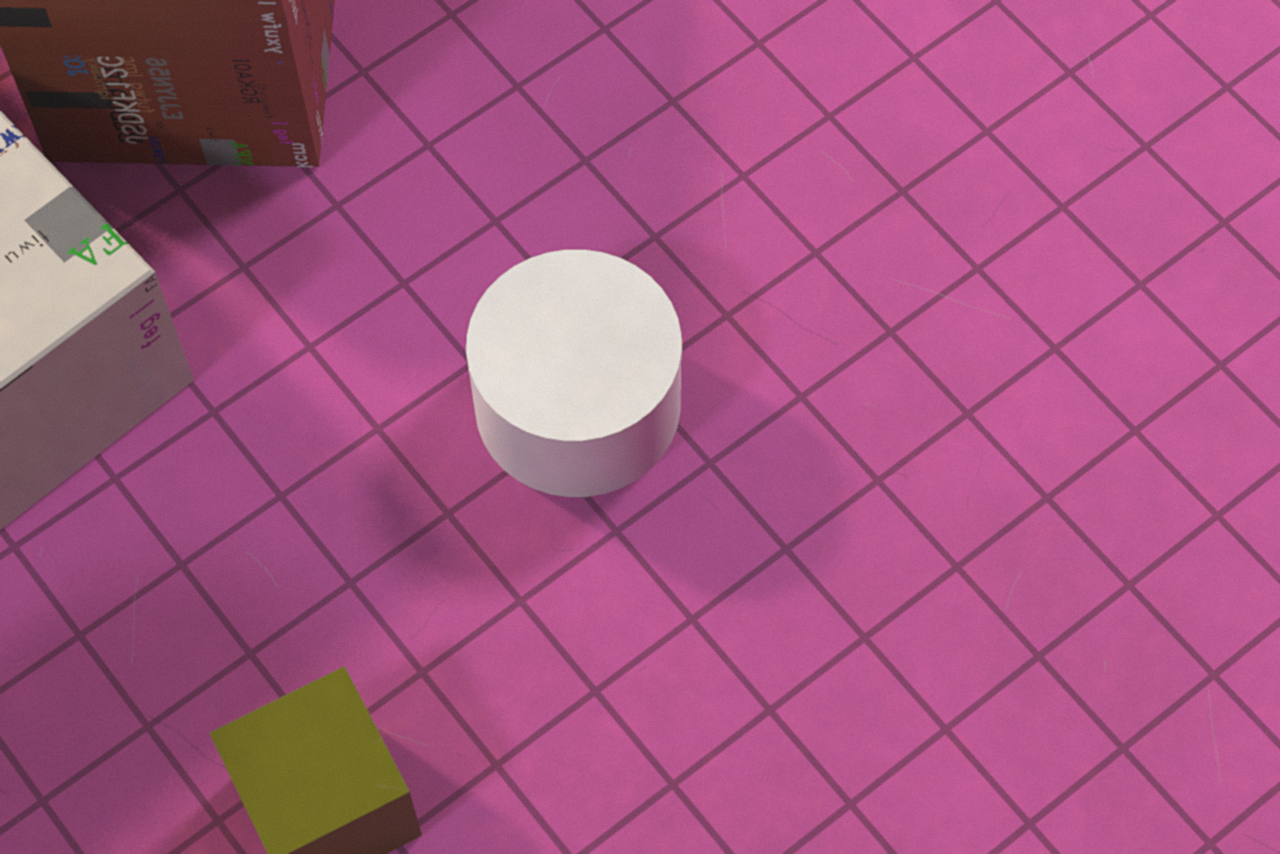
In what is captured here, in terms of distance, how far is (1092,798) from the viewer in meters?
0.543

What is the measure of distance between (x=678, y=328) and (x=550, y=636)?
7.2cm

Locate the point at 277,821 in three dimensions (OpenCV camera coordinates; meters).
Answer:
(-0.072, 0.078, 0.511)

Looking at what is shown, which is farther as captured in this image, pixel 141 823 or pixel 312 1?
pixel 312 1

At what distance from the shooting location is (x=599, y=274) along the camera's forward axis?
56.4 centimetres

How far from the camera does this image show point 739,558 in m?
0.567

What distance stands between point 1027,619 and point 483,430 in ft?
0.413

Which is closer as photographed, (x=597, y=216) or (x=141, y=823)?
(x=141, y=823)

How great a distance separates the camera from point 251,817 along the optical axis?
51.1 centimetres

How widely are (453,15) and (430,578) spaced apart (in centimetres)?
14.8

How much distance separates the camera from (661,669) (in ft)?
1.823

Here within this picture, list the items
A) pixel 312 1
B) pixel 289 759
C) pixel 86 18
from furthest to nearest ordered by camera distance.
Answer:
pixel 312 1
pixel 86 18
pixel 289 759

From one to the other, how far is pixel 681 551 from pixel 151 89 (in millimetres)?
158

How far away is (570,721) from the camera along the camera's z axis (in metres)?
0.551

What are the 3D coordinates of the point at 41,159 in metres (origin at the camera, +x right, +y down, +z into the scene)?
(-0.128, -0.057, 0.552)

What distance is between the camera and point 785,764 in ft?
1.793

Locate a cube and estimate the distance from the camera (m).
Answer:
(318, 773), 0.515 m

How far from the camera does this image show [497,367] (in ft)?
1.820
